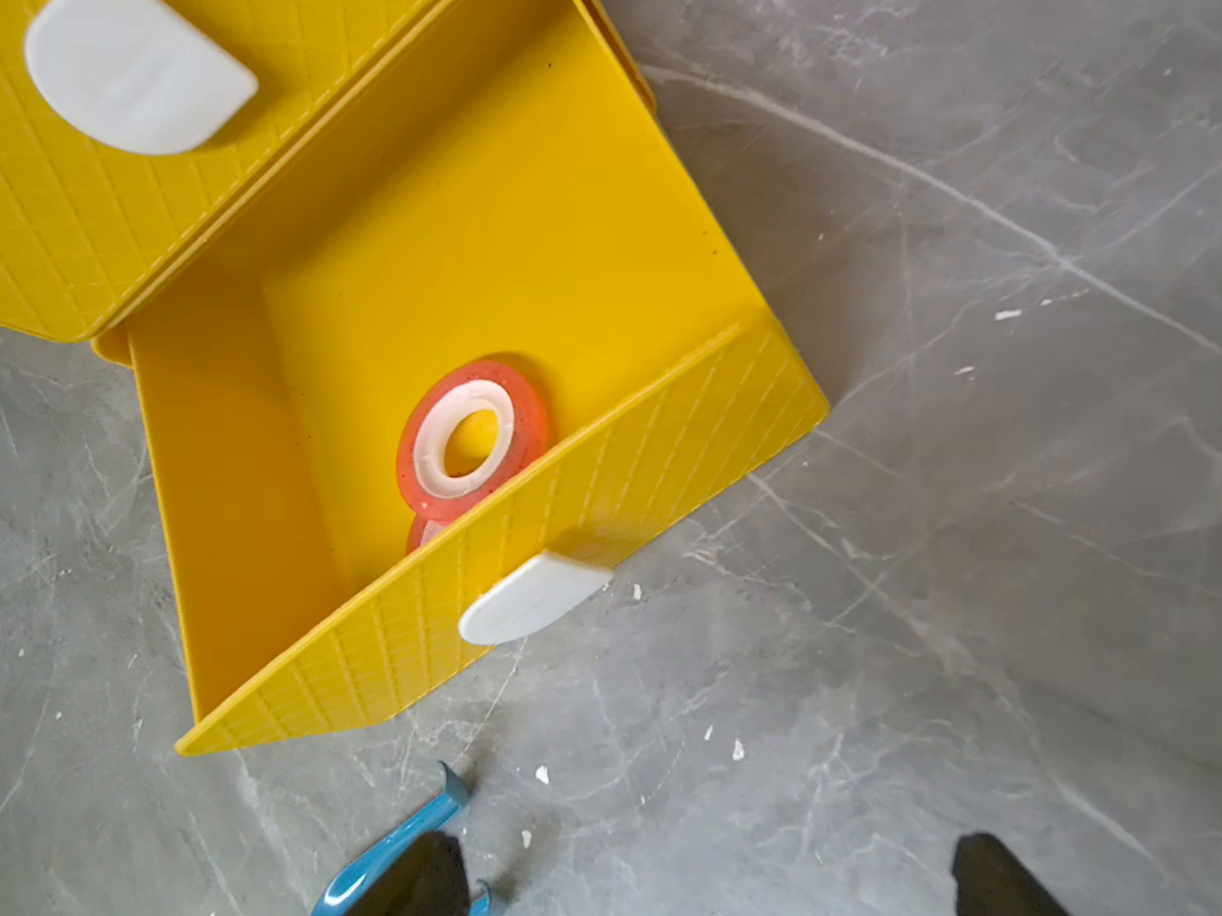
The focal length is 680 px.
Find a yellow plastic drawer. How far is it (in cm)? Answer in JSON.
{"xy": [483, 214], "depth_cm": 25.9}
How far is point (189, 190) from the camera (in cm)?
19.0
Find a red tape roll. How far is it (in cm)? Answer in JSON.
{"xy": [476, 390], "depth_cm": 23.1}
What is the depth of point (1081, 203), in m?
0.179
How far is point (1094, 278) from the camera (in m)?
0.174
